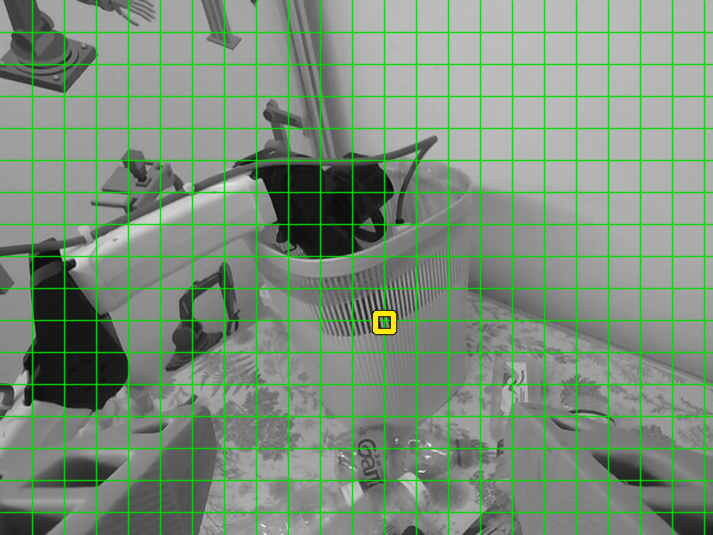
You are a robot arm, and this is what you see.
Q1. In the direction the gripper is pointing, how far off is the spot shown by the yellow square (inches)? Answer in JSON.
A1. {"value_in": 12.7}

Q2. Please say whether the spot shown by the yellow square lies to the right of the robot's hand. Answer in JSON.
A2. {"value": true}

